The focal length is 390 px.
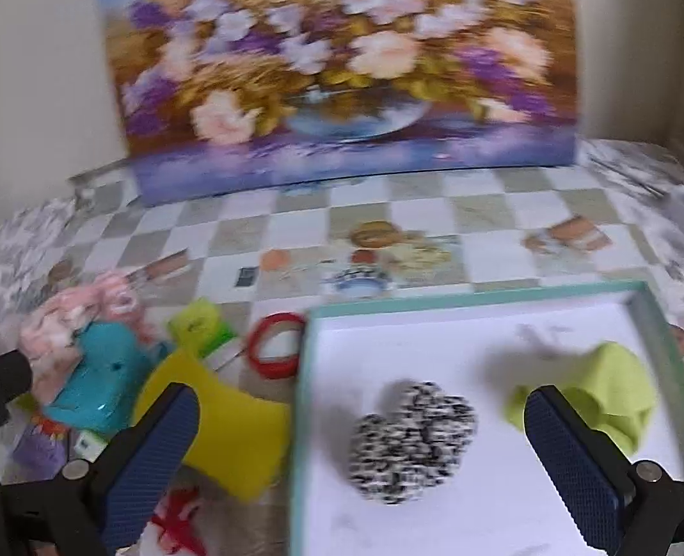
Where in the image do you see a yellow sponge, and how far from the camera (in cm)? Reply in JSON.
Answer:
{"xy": [224, 428], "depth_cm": 22.2}

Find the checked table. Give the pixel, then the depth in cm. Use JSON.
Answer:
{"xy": [416, 205], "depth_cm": 41.8}

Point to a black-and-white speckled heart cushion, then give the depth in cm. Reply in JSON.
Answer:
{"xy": [413, 438], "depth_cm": 23.1}

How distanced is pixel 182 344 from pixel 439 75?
38.5 centimetres

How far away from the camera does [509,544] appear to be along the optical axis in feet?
0.63

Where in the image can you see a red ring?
(278,339)

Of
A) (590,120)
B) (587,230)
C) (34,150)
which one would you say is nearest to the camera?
(587,230)

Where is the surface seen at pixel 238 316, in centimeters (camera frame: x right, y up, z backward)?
(-9.5, -3.5, -35.3)

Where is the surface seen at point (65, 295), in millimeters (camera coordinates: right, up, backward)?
(-213, -15, -248)

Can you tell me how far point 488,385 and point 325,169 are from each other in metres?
0.32

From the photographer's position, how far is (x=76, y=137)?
1.731 ft

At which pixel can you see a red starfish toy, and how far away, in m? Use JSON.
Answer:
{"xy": [182, 521], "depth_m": 0.231}

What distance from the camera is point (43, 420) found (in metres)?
0.26

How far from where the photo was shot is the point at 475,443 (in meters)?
0.24

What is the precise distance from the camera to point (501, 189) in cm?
41.6

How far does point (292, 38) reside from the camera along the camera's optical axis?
38.1cm

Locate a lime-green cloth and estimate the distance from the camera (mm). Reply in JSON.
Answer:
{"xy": [617, 397], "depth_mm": 195}

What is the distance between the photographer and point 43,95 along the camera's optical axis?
0.47 meters

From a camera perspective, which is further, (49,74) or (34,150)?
(34,150)

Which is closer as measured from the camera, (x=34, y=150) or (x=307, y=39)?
(x=307, y=39)

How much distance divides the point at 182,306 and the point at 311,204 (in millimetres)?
185

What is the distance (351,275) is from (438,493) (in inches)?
8.20

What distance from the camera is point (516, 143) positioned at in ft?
1.40
